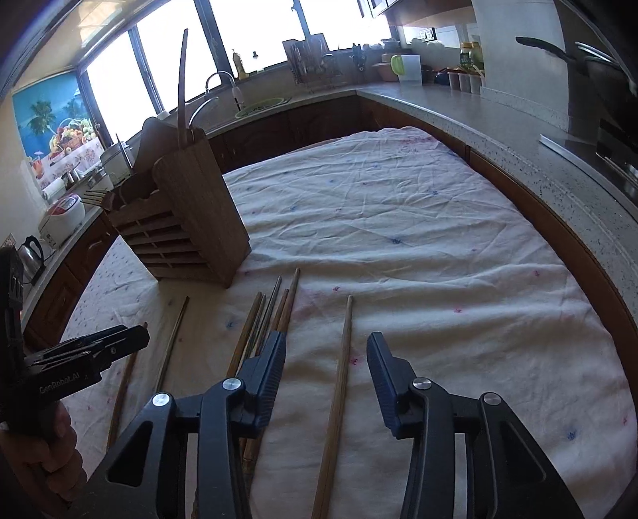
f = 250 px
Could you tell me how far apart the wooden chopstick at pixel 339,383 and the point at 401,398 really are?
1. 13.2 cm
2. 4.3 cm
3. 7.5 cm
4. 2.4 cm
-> 3.
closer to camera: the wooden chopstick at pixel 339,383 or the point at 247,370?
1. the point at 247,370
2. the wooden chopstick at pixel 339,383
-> 1.
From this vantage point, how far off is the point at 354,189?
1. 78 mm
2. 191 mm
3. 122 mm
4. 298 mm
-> 4.
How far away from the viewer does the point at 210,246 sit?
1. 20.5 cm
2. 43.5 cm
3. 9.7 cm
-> 1.
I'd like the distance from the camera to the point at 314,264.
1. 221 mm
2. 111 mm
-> 1.
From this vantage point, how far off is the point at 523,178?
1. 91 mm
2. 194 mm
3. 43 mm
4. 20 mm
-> 2.
